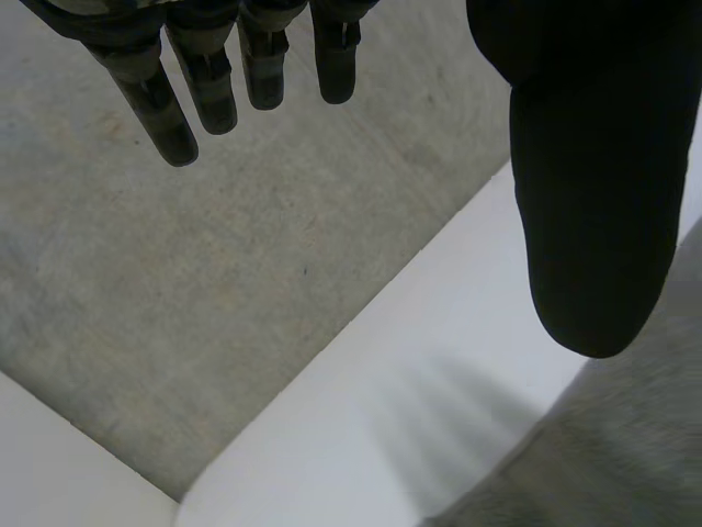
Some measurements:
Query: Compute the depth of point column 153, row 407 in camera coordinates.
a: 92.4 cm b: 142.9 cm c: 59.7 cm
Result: c
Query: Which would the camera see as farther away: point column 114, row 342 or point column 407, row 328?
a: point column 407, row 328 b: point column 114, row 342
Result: b
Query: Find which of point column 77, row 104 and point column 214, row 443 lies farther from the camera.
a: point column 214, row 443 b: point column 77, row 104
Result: a
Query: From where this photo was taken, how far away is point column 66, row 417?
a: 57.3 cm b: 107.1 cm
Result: a
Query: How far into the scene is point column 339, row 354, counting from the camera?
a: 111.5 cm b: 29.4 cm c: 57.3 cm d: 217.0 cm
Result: c
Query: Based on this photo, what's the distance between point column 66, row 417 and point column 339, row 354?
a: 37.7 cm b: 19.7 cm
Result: a
